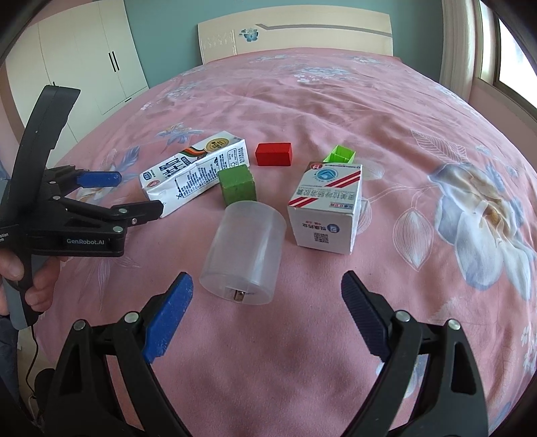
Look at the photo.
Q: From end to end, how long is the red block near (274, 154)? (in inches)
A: 1.7 in.
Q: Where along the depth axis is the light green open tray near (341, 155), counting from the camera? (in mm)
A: 199 mm.
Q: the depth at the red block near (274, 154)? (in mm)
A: 224 mm.
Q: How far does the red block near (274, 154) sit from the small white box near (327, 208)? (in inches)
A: 5.0 in.
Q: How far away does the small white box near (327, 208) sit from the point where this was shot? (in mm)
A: 121 mm.
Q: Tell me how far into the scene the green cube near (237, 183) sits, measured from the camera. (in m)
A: 0.182 m.
